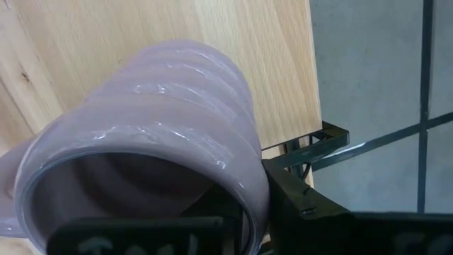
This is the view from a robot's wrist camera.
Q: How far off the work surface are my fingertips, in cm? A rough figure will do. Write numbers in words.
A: Nine centimetres
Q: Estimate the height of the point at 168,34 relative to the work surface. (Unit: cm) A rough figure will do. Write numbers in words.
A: Zero centimetres
